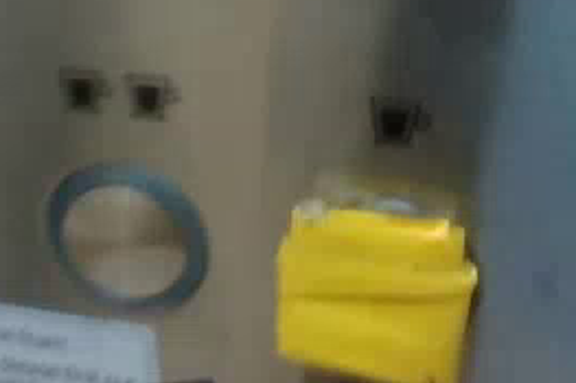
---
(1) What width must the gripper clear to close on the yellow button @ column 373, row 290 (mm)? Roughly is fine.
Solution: Approximately 21 mm.
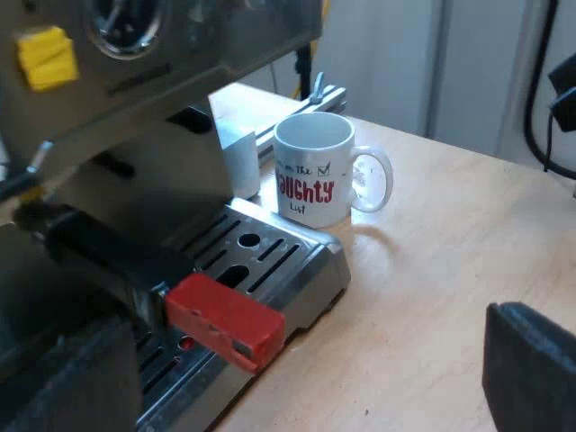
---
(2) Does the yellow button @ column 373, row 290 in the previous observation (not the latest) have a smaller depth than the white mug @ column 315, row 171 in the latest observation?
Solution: Yes.
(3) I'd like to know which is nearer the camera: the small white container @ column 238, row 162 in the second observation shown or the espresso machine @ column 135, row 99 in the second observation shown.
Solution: The espresso machine.
